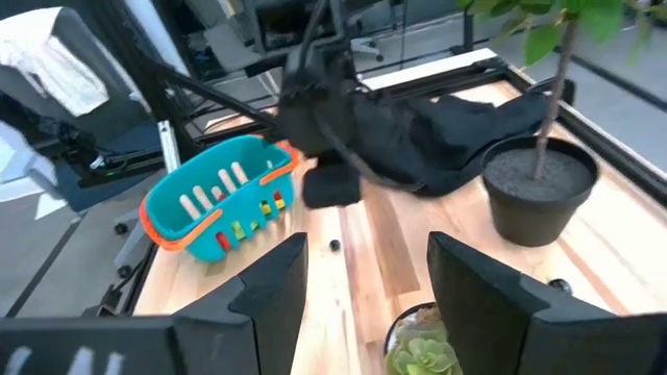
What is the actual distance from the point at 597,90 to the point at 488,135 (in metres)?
2.220

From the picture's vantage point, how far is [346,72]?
291 mm

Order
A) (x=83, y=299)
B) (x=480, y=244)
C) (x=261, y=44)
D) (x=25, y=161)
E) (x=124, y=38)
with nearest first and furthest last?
(x=261, y=44) < (x=480, y=244) < (x=124, y=38) < (x=25, y=161) < (x=83, y=299)

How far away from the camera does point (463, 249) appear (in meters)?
0.089

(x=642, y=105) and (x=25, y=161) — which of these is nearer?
(x=25, y=161)

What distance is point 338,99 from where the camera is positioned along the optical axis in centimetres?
26.0

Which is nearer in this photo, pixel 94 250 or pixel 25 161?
pixel 25 161

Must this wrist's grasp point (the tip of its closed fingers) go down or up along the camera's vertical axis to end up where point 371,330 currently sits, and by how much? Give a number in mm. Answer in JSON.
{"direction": "down", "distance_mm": 146}

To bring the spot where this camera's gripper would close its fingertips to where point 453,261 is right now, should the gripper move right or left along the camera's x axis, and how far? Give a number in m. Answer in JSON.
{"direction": "right", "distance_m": 0.018}

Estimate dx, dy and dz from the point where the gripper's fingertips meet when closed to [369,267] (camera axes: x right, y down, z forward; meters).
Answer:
(0.029, 0.088, 0.345)

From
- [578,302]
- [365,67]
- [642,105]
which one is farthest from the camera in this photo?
[365,67]

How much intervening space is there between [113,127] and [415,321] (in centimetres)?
195.0

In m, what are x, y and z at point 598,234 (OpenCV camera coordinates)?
(0.319, 0.058, 0.412)

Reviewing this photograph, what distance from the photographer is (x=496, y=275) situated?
7.3cm

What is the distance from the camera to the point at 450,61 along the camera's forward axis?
2.801ft

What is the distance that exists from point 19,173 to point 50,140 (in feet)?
2.909

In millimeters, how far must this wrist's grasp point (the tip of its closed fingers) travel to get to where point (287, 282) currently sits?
38

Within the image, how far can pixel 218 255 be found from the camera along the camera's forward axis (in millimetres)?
511

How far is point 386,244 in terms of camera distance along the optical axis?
476mm

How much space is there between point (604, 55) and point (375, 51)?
1.813 meters

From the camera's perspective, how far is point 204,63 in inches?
143.91

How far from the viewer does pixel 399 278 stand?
43.0 centimetres

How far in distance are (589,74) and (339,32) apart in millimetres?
2757

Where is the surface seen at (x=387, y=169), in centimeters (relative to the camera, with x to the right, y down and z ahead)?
(7.9, -3.2, 56.9)

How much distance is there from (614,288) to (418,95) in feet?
1.705

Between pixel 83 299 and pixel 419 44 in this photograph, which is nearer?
pixel 83 299

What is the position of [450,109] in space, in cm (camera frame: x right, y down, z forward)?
(21.2, -15.0, 64.6)
